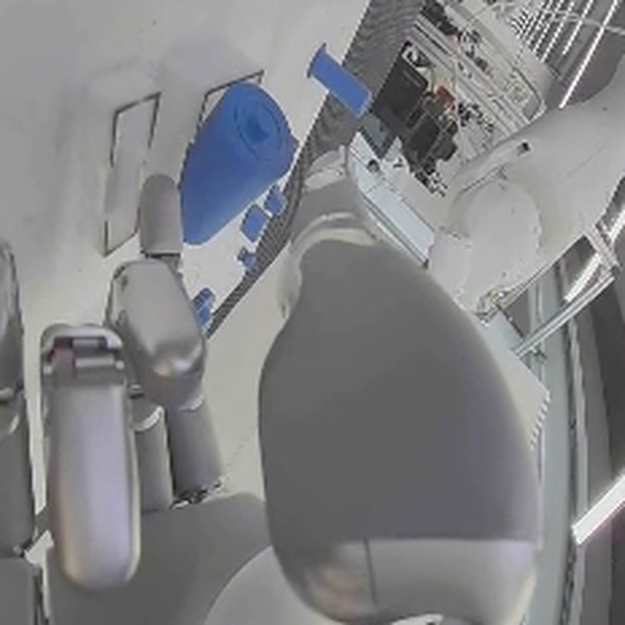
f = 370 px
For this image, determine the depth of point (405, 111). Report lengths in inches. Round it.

64 inches

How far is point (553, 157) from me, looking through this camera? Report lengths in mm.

298 millimetres

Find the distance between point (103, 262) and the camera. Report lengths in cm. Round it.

14 centimetres

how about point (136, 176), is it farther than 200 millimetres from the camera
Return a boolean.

false

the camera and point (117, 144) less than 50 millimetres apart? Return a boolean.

false

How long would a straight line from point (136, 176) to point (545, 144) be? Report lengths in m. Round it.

0.36 metres

